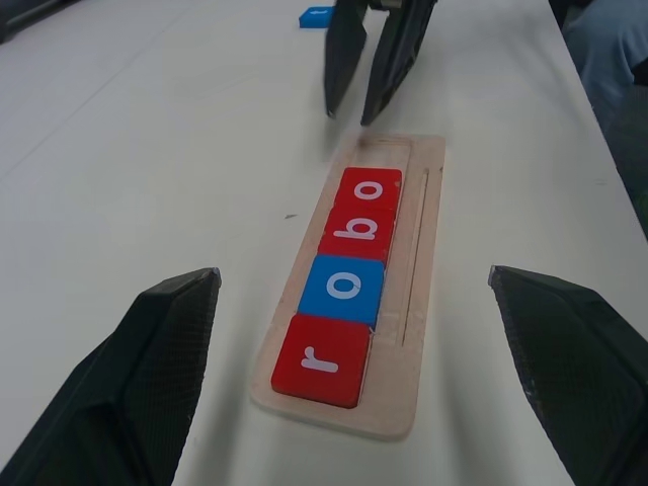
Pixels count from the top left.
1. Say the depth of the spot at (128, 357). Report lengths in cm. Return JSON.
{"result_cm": 6.4}
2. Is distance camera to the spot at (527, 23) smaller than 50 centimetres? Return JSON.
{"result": true}
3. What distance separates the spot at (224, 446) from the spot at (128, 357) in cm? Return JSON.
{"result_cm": 8.7}
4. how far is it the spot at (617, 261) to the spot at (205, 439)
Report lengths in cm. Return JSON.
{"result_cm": 17.6}
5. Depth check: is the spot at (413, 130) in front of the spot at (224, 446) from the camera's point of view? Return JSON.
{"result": false}
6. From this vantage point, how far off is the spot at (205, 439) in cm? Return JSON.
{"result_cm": 13.7}
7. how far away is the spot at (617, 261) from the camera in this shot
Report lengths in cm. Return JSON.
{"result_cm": 16.5}
